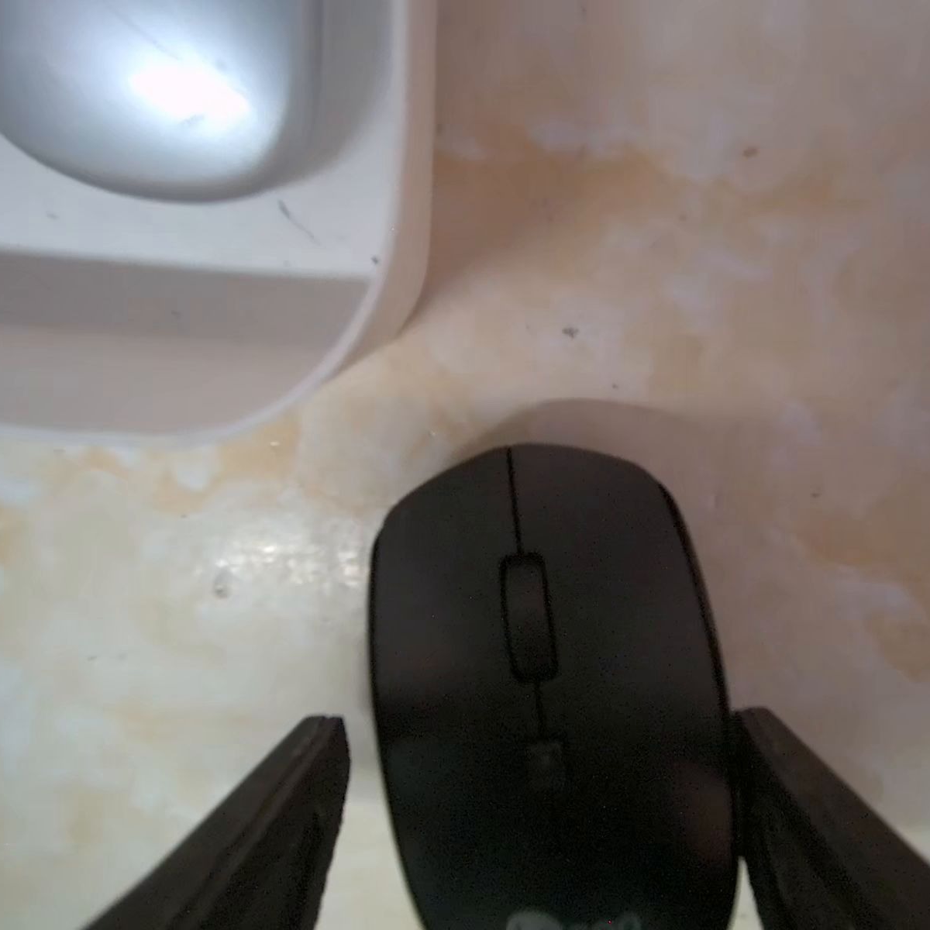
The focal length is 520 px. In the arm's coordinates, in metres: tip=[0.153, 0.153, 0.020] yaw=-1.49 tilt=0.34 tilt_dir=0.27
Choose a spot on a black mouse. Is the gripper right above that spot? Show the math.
Black mouse: pixel (552, 721)
Spot straight below the gripper: (528, 756)
Gap right in the image ≈ 0.004 m
Gap up in the image ≈ 0.016 m
Image right, in the arm's axes = (cos(yaw), sin(yaw)) = (cos(-1.49), sin(-1.49)) = (0.081, -0.997)
Image up, in the arm's axes = (-sin(yaw), cos(yaw)) = (0.997, 0.081)
Move = gap right × image right + gap up × image up = 0.004 × (0.081, -0.997) + 0.016 × (0.997, 0.081) = (0.016, -0.003) m
Goal = tip + move = (0.153, 0.153) + (0.016, -0.003) = (0.169, 0.150) m
Length of the move = √(0.016² + (-0.003)²) = 0.016 m
Lined up (within 0.02 m)? 0.016 < 0.02, so yes
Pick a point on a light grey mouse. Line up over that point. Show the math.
Light grey mouse: pixel (160, 98)
Spot straight below the gripper: (528, 756)
Gap right in the image ≈ -0.051 m
Gap up in the image ≈ 0.098 m
Image right, in the arm's axes = (cos(yaw), sin(yaw)) = (cos(-1.49), sin(-1.49)) = (0.081, -0.997)
Image up, in the arm's axes = (-sin(yaw), cos(yaw)) = (0.997, 0.081)
Move = gap right × image right + gap up × image up = -0.051 × (0.081, -0.997) + 0.098 × (0.997, 0.081) = (0.094, 0.059) m
Goal = tip + move = (0.153, 0.153) + (0.094, 0.059) = (0.247, 0.212) m
Length of the move = √(0.094² + 0.059²) = 0.111 m
Lined up before moving (within 0.02 m)? 0.111 ≥ 0.02, so no
